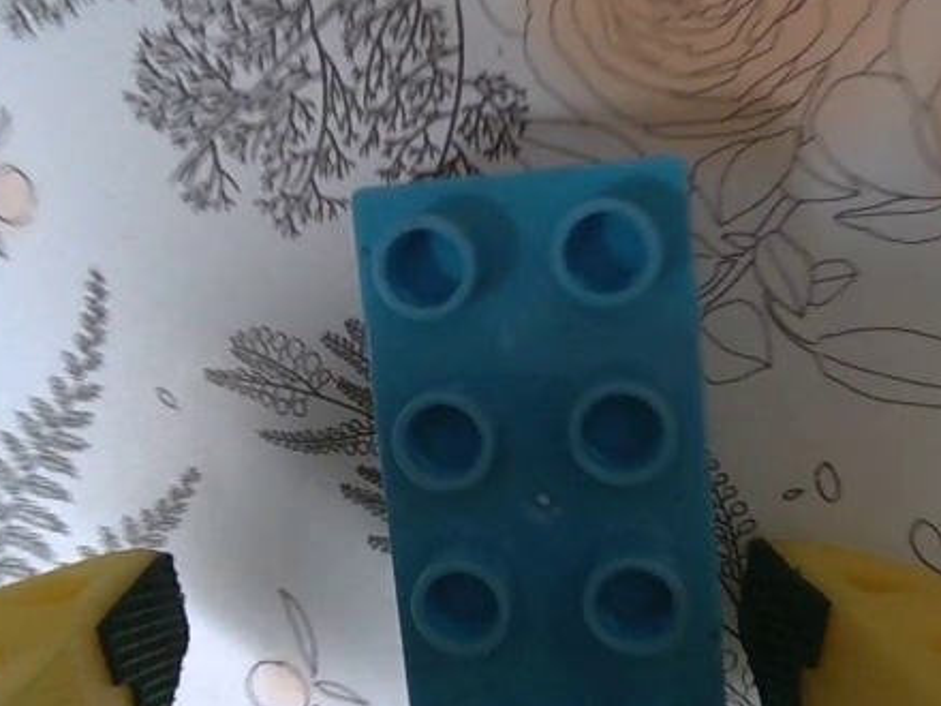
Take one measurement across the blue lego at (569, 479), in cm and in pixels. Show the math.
Physical size ≈ 3.0 cm
Endpoints: (387, 496), (704, 468)
Size in the image = sqrt((704 - 387)^2 + (496 - 468)^2) = 318 px
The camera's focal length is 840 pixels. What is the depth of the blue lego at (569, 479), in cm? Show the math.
Distance = focal length * physical size / size in the image = 840 * 3.0 / 318 = 7.9 cm
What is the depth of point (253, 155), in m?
0.101
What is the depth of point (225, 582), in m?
0.108
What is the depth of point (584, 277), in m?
0.075
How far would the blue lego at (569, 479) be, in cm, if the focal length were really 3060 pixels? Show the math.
Distance = focal length * physical size / size in the image = 3060 * 3.0 / 318 = 28.9 cm
